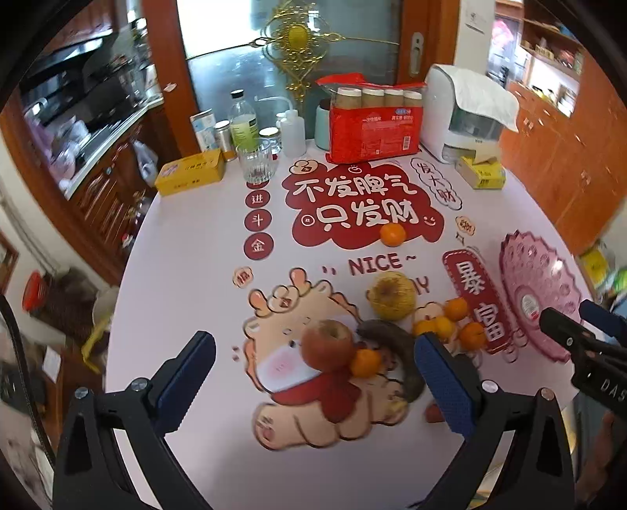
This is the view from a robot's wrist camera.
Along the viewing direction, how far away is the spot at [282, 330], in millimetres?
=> 340
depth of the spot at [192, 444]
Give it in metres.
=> 0.238
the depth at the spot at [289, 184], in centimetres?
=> 53.3
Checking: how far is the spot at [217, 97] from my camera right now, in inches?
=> 20.8
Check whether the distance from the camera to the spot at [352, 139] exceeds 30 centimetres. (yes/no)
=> Yes
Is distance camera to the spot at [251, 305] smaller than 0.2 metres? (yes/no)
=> No
